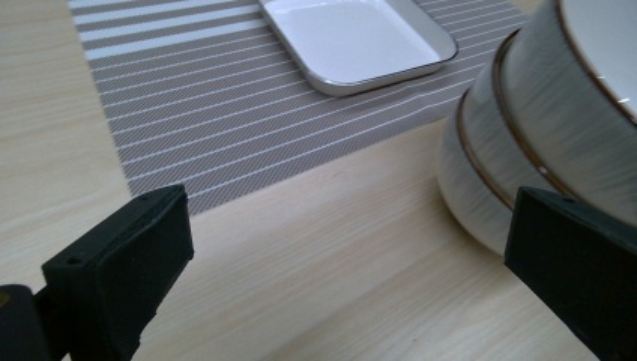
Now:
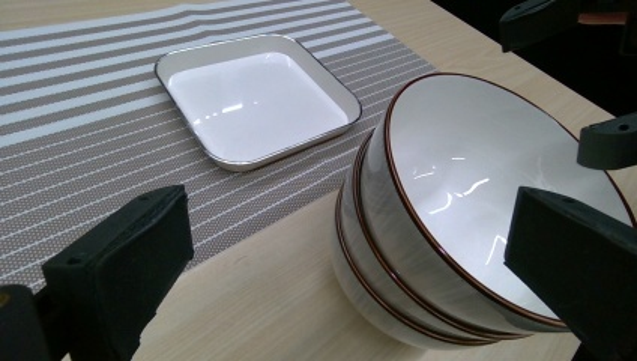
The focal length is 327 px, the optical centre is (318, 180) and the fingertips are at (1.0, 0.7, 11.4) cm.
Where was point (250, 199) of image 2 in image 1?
[346, 121]
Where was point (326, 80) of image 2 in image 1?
[420, 19]
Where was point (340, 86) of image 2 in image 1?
[434, 25]
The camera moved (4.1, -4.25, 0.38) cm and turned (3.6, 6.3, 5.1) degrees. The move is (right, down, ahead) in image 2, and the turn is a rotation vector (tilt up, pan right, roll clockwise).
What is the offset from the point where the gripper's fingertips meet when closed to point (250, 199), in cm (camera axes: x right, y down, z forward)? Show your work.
Same point in image 1: (346, 121)
Lens distortion: small
With the camera's turn undone = (346, 121) rotated by (-3.6, -6.3, -5.1) degrees = (306, 141)
Shift in y = 141 - 199 = -58 px
Pixels from centre = 141 - 180 = -39 px
Depth = (focal length * move down - pixels from centre * move ahead) / shift = (327 * (-4.25) - (-39) * 0.38) / (-58) = (-1389.75 - (-14.82)) / (-58) = -1374.93 / (-58) = 23.7 cm
Right of the camera = (x - centre x) * depth / focal length = (250 - 318) * 23.7 / 327 = -4.9 cm
Down from the camera = (y - centre y) * depth / focal length = (199 - 180) * 23.7 / 327 = 1.4 cm
From the fingertips = (right, down, depth) - fingertips = (-4.9, 1.4, 23.7) - (1.0, 0.7, 11.4) = (-5.9, 0.7, 12.3) cm
If I closed now, would that point be between the fingertips? no
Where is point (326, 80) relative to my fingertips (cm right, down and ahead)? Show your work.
Same point in image 1: (420, 19)
Lens distortion: small
With the camera's turn undone = (420, 19) rotated by (-3.6, -6.3, -5.1) degrees = (367, 41)
Shift in x = 367 - 326 = 41 px
Pixels from centre = 367 - 318 = 49 px
Depth = (focal length * move right - pixels from centre * move ahead) / shift = (327 * 4.1 - 49 * 0.38) / 41 = (1340.7 - 18.62) / 41 = 1322.08 / 41 = 32.2 cm
Right of the camera = (x - centre x) * depth / focal length = (326 - 318) * 32.2 / 327 = 0.8 cm
Down from the camera = (y - centre y) * depth / focal length = (80 - 180) * 32.2 / 327 = -9.8 cm
From the fingertips = (right, down, depth) - fingertips = (0.8, -9.8, 32.2) - (1.0, 0.7, 11.4) = (-0.2, -10.5, 20.8) cm
If I closed now, would that point be between the fingertips? no
